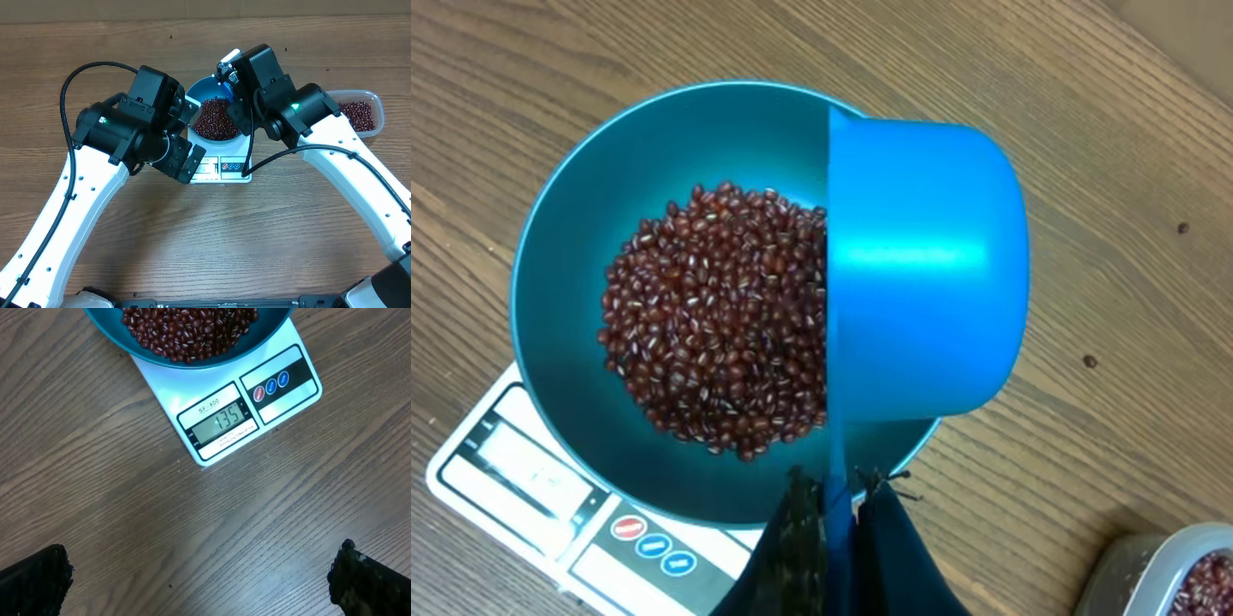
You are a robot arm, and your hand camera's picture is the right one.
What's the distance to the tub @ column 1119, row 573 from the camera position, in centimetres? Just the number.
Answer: 27.8
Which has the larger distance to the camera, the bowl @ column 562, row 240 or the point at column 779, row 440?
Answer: point at column 779, row 440
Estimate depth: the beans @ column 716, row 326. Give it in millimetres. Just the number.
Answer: 246
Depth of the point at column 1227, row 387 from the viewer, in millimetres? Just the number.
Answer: 342
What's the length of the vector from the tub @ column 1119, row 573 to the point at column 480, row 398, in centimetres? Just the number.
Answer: 33.6
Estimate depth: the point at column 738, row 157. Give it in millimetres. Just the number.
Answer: 256
